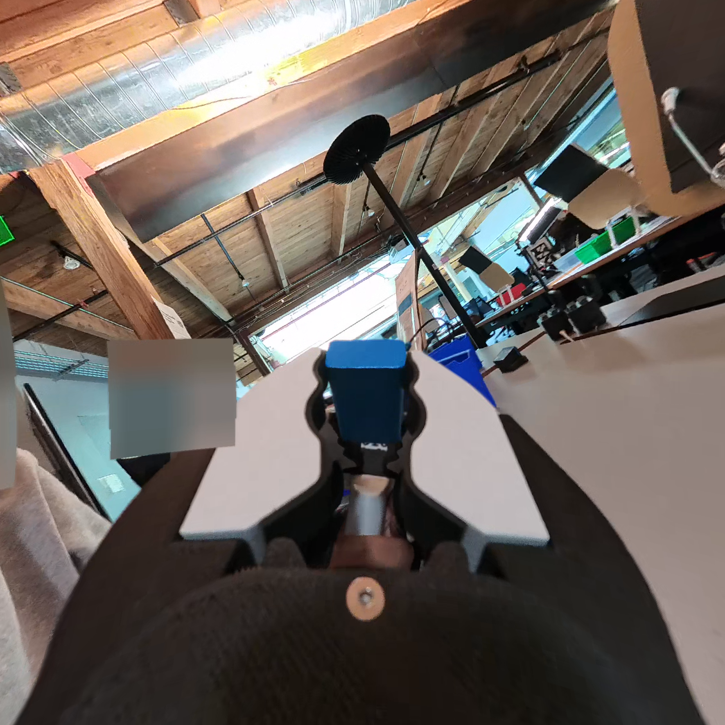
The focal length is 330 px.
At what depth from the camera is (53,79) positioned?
1.58 metres

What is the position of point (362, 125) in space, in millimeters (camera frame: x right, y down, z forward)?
(6, -1132, 1624)

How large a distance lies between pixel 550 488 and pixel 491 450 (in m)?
0.01

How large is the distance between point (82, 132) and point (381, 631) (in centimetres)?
241.2

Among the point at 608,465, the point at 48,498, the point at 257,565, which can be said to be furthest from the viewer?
the point at 48,498

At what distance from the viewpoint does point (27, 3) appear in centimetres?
177.9

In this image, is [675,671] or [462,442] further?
[462,442]

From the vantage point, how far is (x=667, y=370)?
32.1 centimetres

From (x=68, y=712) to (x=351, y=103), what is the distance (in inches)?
120.01

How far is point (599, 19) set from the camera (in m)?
4.29

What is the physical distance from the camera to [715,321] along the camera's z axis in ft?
1.16

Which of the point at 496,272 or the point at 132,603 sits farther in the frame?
the point at 496,272

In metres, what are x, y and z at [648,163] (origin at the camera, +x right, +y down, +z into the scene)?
(0.266, -0.184, 0.307)

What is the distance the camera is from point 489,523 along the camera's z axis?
64 mm

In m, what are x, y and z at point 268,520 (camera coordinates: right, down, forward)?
(-0.018, 0.032, 0.065)

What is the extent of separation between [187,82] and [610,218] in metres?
2.32

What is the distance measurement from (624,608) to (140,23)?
3177 millimetres

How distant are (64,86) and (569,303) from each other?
91.21 inches

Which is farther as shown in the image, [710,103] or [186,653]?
[710,103]

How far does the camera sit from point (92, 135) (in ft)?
5.58

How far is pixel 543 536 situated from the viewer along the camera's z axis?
6.2cm

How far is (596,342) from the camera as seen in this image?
526 mm

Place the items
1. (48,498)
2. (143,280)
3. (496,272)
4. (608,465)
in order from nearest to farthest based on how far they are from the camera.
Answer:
(608,465), (48,498), (143,280), (496,272)
